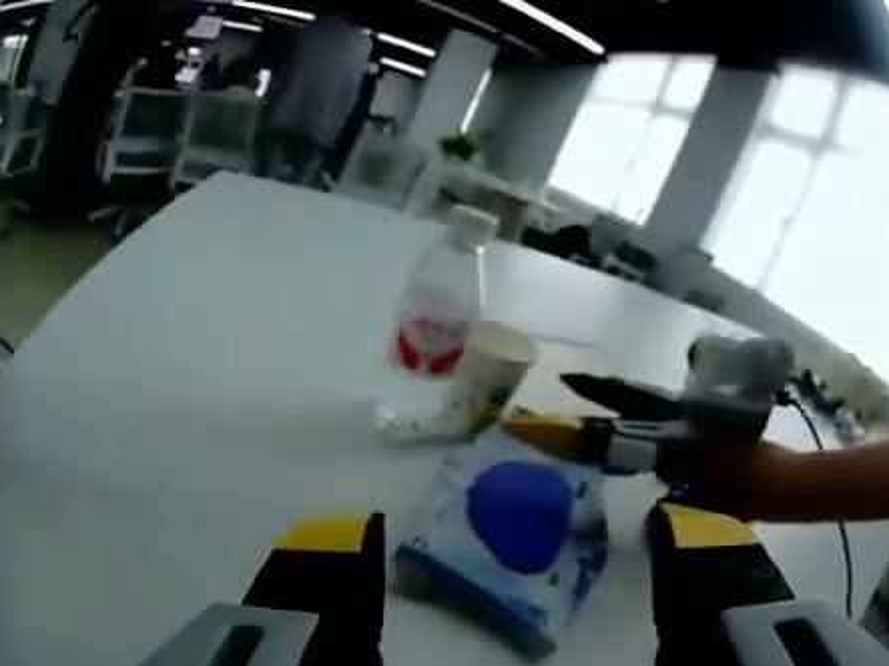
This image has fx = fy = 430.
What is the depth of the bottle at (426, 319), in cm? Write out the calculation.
Physical size ≈ 4.9 cm
Endpoints: (398, 309), (466, 334)
Size in the image = √((466 − 398)² + (334 − 309)²) = 72 px
Distance from the camera = focal length × physical size / size in the image = 430 × 4.9 / 72 = 29.3 cm
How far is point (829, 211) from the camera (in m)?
2.011
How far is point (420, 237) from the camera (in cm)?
88.0
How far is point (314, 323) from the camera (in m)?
0.408
